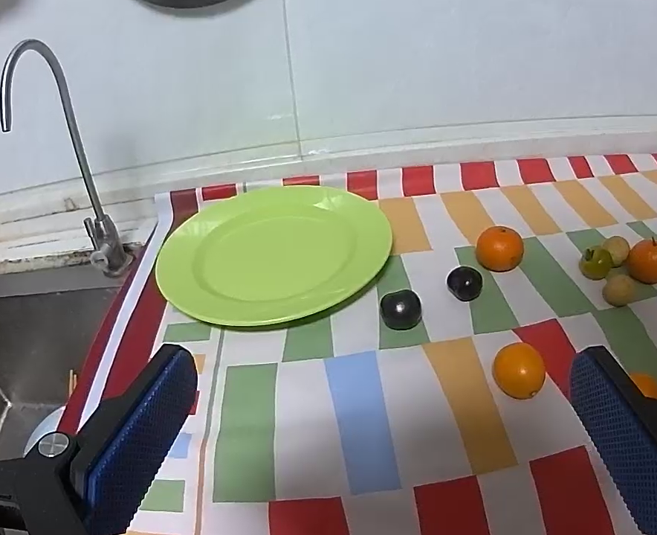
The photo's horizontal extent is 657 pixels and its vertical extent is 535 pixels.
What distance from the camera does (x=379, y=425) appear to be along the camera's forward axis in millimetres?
270

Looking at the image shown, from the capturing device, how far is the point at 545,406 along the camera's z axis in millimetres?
258

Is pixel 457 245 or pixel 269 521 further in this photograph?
pixel 457 245

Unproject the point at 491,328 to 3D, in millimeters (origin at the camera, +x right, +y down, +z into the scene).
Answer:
(120, 47, 322)

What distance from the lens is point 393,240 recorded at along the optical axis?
43.5 centimetres

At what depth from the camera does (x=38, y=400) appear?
53.3 centimetres

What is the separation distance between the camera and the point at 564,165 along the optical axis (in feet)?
1.670

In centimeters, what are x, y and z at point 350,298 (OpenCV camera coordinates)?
(1.8, 2.5, 37.3)

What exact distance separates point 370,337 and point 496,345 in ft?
0.303

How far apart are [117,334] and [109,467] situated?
324 millimetres

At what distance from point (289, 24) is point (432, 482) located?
0.435 meters

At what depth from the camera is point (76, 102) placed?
0.458 m

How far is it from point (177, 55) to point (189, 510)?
1.410 feet

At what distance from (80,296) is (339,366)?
30.8 cm

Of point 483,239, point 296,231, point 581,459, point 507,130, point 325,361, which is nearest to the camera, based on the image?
point 581,459

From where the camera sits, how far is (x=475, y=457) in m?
0.240

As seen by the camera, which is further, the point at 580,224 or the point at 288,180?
the point at 288,180

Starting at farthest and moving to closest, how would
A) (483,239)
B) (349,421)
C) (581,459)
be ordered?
1. (483,239)
2. (349,421)
3. (581,459)

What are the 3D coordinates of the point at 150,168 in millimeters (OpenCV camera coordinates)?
(-218, -114, 516)

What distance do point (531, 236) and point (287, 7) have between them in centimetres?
34.3

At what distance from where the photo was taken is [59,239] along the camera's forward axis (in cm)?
51.6

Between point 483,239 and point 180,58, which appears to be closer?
point 483,239

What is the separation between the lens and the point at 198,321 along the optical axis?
0.369 meters
